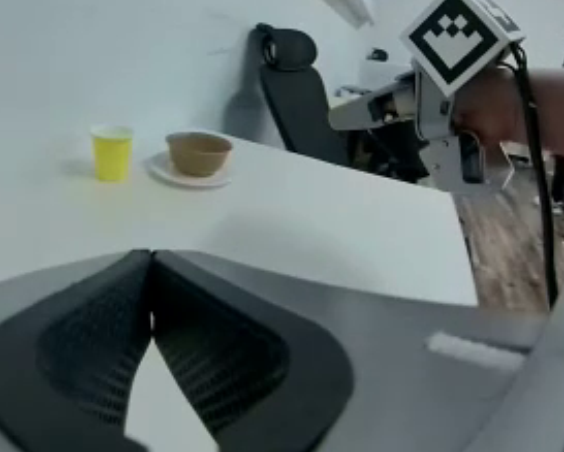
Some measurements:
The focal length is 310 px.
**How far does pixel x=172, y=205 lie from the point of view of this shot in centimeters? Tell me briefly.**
Relative to the camera, pixel x=172, y=205 sits at a depth of 42 centimetres.

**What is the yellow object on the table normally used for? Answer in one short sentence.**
It is normally used for holding drinks.

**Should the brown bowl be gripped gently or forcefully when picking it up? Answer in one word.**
Gently

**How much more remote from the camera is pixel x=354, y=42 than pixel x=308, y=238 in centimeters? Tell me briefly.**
Pixel x=354, y=42 sits deeper in the scene than pixel x=308, y=238, by 261 centimetres.

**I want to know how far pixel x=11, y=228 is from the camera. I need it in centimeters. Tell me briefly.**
From where the picture was taken, pixel x=11, y=228 is about 28 centimetres away.

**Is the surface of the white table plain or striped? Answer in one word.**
Plain

